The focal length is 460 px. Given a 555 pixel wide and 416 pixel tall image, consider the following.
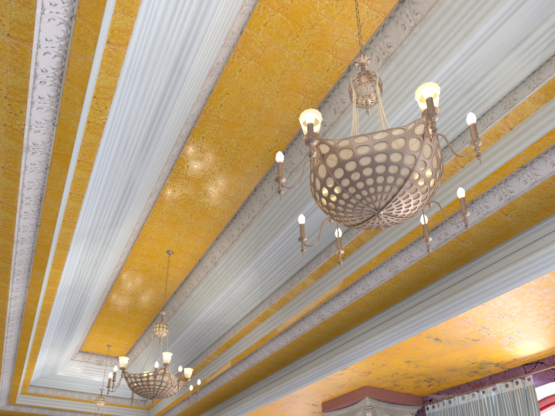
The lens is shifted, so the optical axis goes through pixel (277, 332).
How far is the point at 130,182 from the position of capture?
4419 mm

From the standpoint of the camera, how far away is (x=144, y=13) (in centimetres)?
286

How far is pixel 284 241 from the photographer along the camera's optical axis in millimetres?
5312

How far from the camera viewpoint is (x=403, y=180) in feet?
7.32

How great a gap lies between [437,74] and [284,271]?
9.14 ft

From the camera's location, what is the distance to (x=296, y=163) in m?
4.63

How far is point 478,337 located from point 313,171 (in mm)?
3183

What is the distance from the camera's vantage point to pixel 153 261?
660cm

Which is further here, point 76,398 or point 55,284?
point 76,398

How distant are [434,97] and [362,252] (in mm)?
2595

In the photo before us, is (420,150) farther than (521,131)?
No

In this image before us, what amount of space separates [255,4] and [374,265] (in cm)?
246

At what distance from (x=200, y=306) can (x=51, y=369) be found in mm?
4343

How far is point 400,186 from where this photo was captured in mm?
2242

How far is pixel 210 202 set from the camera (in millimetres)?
5435

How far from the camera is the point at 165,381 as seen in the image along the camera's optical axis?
5379 millimetres

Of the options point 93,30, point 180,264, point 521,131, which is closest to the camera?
point 93,30

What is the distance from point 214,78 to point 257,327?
3.41 m

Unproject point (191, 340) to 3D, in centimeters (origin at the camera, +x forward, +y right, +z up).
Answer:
(796, -148, -14)

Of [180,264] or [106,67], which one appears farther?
[180,264]

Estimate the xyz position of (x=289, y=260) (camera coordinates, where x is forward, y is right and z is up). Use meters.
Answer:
(5.54, 0.14, 0.87)

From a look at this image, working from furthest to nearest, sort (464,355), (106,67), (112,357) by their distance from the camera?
(112,357) → (464,355) → (106,67)

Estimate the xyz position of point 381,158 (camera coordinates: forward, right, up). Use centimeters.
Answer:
(216, 49, 81)
